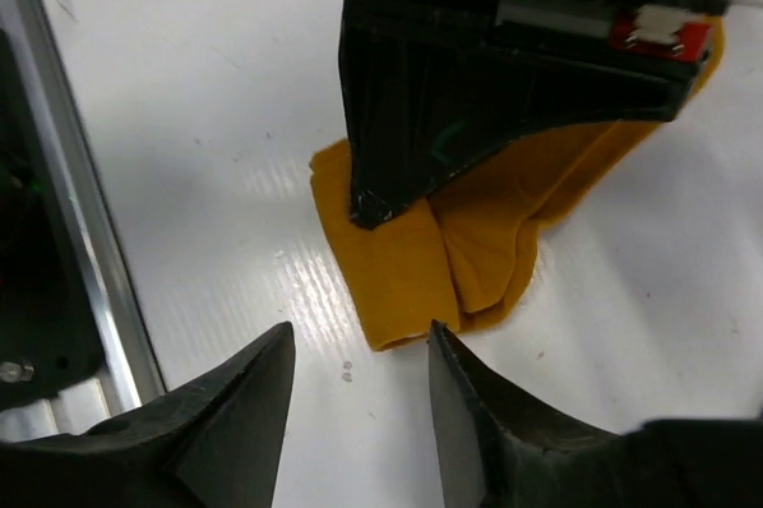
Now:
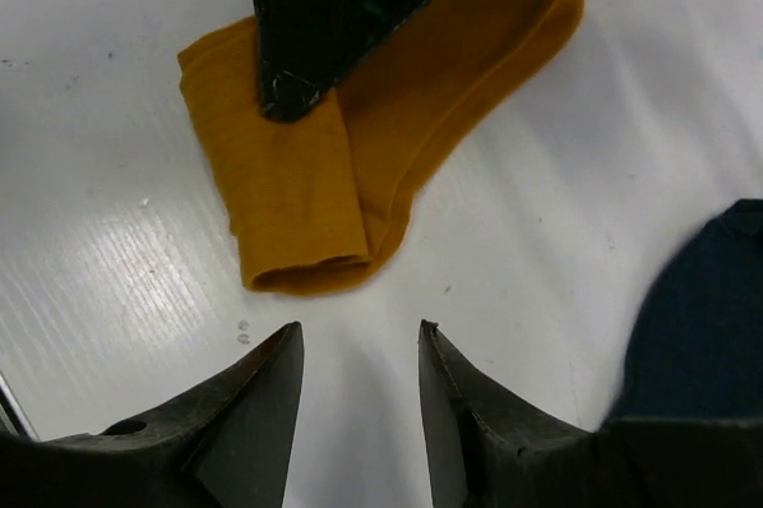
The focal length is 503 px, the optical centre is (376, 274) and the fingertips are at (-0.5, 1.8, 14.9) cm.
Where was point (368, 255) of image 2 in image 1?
[459, 325]
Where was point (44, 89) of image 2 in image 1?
[219, 162]
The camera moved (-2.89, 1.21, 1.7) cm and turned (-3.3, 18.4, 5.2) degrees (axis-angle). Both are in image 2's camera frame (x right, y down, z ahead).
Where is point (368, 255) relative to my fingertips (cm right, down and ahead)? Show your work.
Same point in image 1: (459, 325)
Lens distortion: small
Without the rotation = (459, 325) rotated by (3.3, -18.4, -5.2) degrees = (299, 295)
Shift in x = 299 − 368 = -69 px
Pixels from centre = 299 − 376 = -77 px
Depth = (focal length × move right − pixels from centre × move ahead) / shift = (503 × (-2.89) − (-77) × 1.7) / (-69) = (-1453.67 − (-130.9)) / (-69) = -1322.77 / (-69) = 19.2 cm
Right of the camera = (x − centre x) × depth / focal length = (368 − 376) × 19.2 / 503 = -0.3 cm
Down from the camera = (y − centre y) × depth / focal length = (255 − 274) × 19.2 / 503 = -0.7 cm
Offset = (right, down, depth) − fingertips = (-0.3, -0.7, 19.2) − (-0.5, 1.8, 14.9) = (0.2, -2.5, 4.3) cm
Between the fingers? no
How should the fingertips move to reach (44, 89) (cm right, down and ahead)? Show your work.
Same point in image 1: (219, 162)
Lens distortion: too large to triangulate
Estimated depth ≈ 18.7 cm
Right of the camera ≈ -12.5 cm
Down from the camera ≈ -7.0 cm
Offset = (right, down, depth) − fingertips = (-12.5, -7.0, 18.7) − (-0.5, 1.8, 14.9) = (-12.0, -8.8, 3.8) cm
Between the fingers? no
